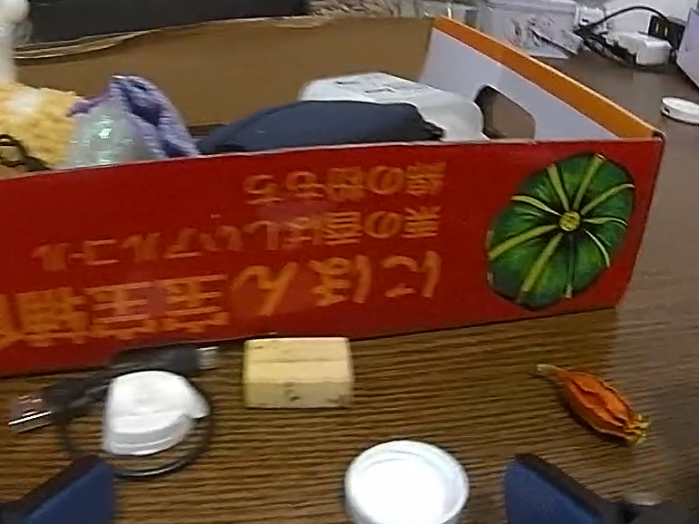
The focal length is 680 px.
Query: Turn the picture a quarter turn clockwise: would the beige block seen at (299, 372) be below or above the white bottle cap seen at (408, 494)?
Result: above
Query: Suppose the left side of the image were blacked out. Would the part of the red cardboard box seen at (181, 252) be hidden?
Result: yes
Query: When the white bottle cap seen at (408, 494) is pulled away from the beige block seen at (299, 372), which side of the white bottle cap seen at (408, 494) goes first, right or left?
Result: right
